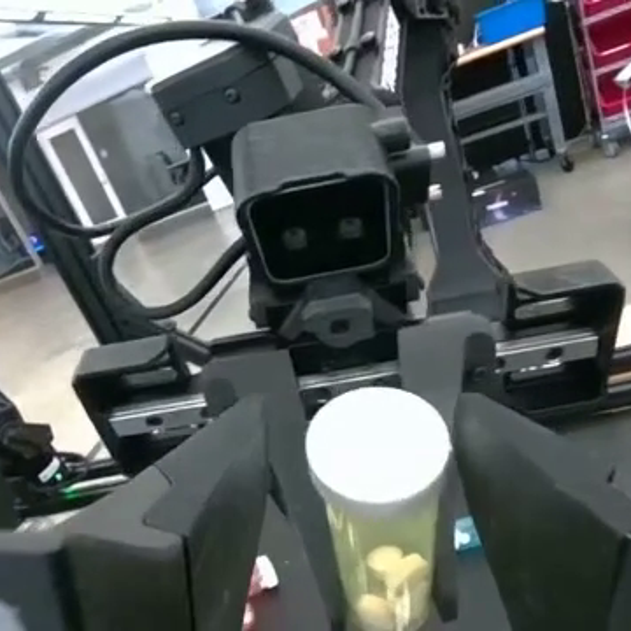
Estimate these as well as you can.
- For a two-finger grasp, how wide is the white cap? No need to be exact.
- 3 centimetres
